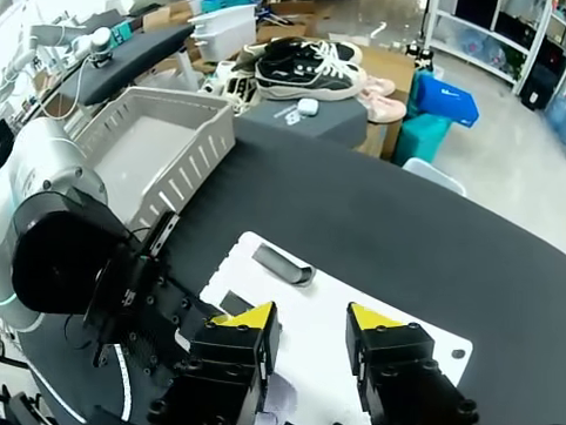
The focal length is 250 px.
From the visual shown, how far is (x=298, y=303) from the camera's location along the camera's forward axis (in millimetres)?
243

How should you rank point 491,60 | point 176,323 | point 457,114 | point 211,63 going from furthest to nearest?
point 491,60, point 211,63, point 457,114, point 176,323

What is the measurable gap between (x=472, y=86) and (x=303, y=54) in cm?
220.1

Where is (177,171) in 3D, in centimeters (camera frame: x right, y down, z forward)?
(-13.5, -5.1, 29.5)

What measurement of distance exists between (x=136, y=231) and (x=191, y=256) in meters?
0.077

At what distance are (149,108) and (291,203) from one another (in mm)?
401

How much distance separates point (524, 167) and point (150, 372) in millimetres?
2103

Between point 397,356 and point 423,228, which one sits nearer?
point 397,356

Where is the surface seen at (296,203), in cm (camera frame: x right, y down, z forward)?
(1.7, -1.1, 31.4)

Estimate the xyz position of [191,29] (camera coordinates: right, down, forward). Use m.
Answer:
(-0.522, -0.964, 0.998)

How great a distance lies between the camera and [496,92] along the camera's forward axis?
62.32 inches

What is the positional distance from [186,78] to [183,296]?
1456 millimetres

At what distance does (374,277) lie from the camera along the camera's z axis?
252 millimetres

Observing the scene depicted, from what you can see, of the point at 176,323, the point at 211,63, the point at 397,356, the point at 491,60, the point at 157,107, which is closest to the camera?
the point at 397,356

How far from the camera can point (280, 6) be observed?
1.930 meters

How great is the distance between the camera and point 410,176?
0.312m

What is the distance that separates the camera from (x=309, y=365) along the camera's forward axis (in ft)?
0.685

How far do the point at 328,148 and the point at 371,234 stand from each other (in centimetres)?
15.0

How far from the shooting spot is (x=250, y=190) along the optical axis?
335 millimetres

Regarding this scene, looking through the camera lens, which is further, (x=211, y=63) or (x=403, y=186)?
(x=211, y=63)

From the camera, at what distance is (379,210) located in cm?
29.2

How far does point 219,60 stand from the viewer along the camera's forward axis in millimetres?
1366

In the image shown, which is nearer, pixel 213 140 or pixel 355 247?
pixel 355 247
